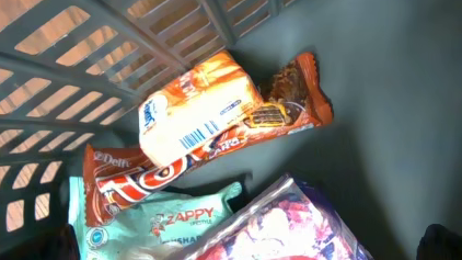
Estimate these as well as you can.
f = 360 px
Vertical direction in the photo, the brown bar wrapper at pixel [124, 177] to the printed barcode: up.
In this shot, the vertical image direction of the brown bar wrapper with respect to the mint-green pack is up.
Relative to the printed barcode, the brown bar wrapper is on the left in the image.
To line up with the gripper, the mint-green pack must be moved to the right in this image.
